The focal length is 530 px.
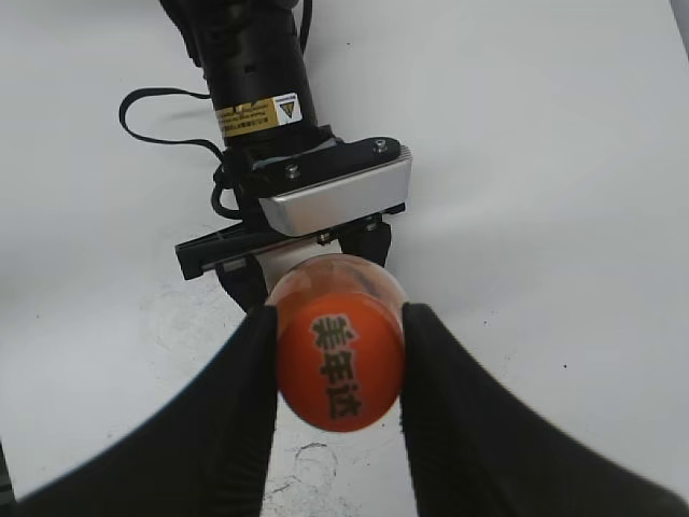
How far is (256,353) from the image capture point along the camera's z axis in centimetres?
9.5

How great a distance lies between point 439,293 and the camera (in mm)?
388

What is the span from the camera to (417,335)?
0.10m

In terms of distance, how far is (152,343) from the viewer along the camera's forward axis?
1.205 feet

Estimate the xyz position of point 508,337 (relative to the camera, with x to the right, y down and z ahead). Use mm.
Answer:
(119, 73, 389)

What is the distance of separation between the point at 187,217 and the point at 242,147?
0.365ft

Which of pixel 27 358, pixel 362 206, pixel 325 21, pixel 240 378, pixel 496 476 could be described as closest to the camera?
pixel 496 476

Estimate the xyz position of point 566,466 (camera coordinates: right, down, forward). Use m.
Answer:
(0.026, 0.027, 0.064)

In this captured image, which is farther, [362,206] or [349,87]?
[349,87]

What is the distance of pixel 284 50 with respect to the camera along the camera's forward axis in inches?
11.23

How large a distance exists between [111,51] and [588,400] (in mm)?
428

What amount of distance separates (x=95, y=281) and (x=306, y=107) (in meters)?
0.20

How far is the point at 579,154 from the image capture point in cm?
40.6

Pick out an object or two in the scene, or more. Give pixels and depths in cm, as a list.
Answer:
- cap [340, 359]: 11.0 cm

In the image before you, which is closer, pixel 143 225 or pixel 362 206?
pixel 362 206

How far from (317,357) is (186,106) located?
0.32 m

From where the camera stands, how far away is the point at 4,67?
37.5 centimetres

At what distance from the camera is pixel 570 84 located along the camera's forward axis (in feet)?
1.35
